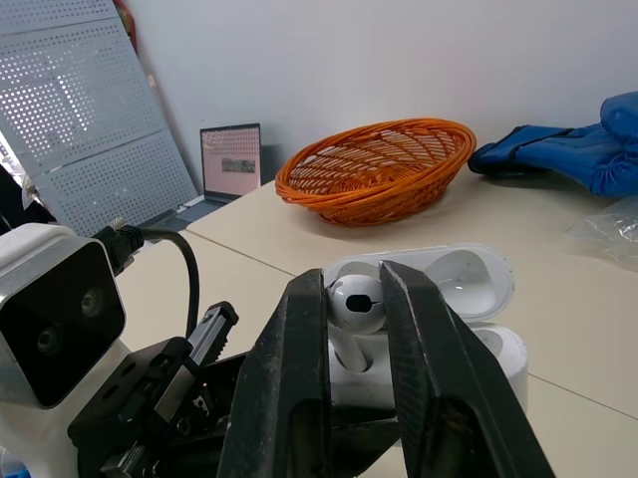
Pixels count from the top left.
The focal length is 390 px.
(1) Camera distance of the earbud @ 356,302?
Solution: Around 3.6 in.
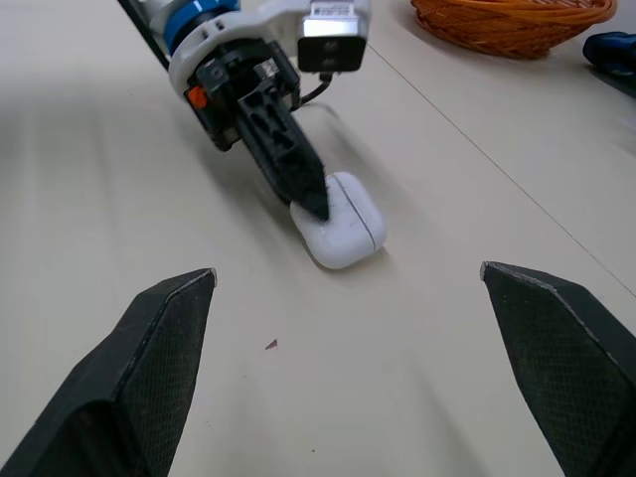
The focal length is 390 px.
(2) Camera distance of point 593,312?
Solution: Around 2.7 in.
